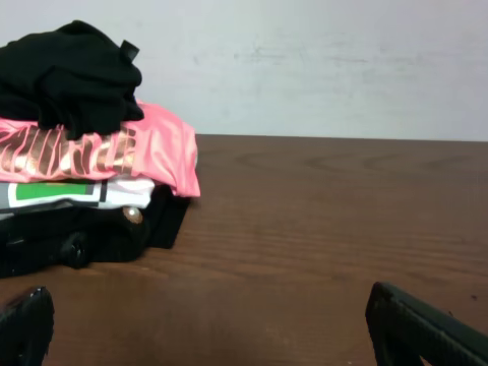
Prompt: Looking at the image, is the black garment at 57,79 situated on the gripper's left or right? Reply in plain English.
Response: For the black garment at 57,79, it's left.

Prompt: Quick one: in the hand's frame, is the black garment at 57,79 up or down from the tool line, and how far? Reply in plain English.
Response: It's 2.6 cm up in the gripper's frame.

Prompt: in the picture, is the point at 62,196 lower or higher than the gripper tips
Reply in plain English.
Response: In the picture, the point at 62,196 appears higher than the gripper tips.

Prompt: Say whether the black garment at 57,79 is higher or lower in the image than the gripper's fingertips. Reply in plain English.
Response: In the image, the black garment at 57,79 appears higher than the gripper's fingertips.

